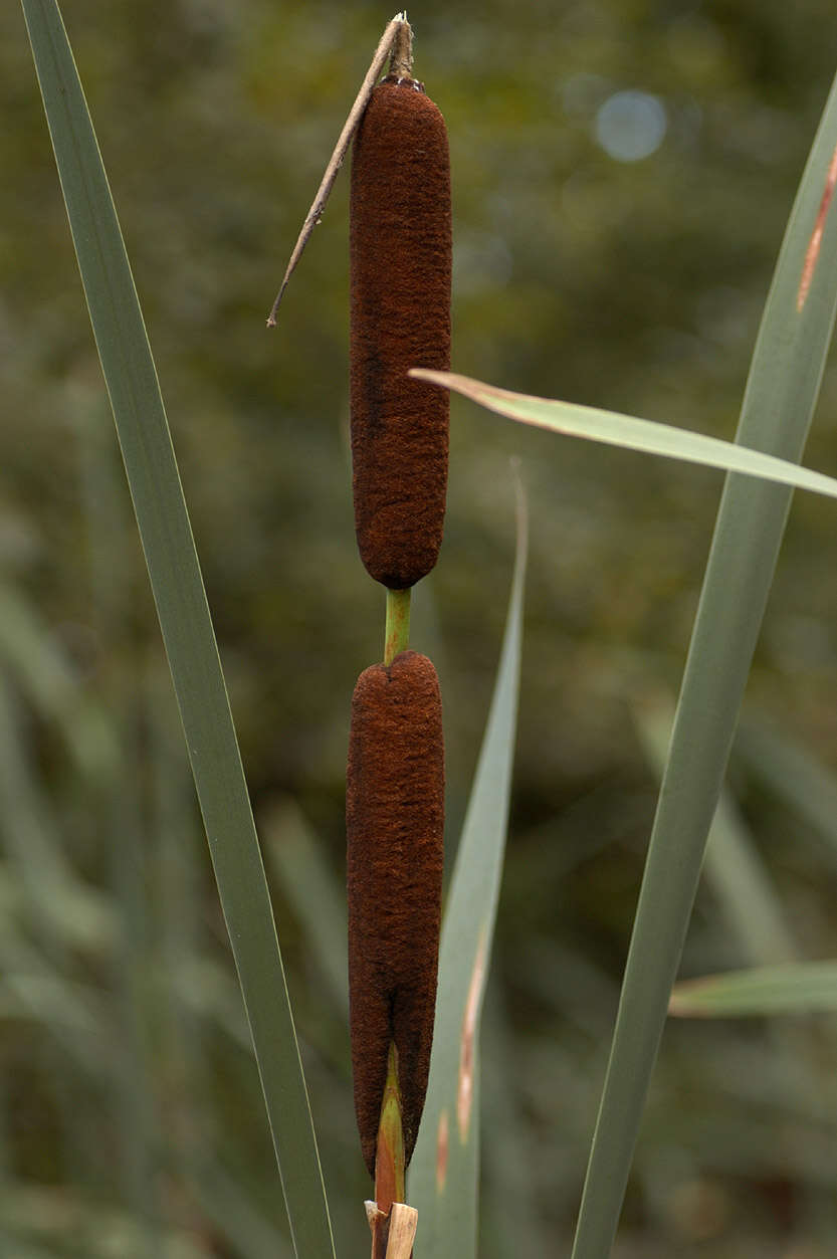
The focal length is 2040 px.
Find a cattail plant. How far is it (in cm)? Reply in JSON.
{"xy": [399, 562], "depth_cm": 52.3}
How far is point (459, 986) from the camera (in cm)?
66.0
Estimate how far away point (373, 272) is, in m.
0.515
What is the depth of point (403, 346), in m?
0.515
